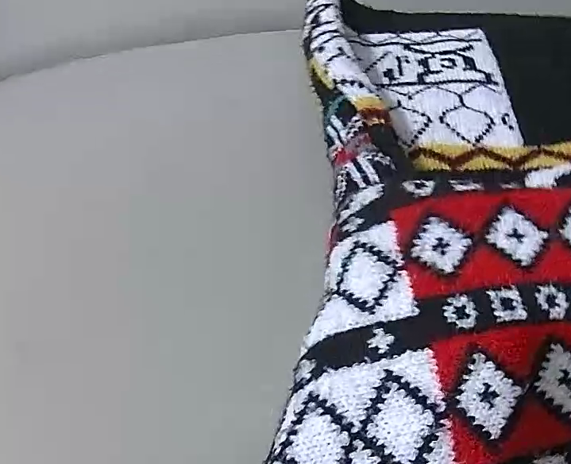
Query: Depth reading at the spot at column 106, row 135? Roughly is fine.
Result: It's roughly 40 cm from the lens.
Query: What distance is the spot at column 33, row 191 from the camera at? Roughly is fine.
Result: I'd estimate 37 cm.
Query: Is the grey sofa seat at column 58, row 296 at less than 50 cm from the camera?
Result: Yes.
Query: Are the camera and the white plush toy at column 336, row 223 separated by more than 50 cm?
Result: I can't spot any white plush toy.
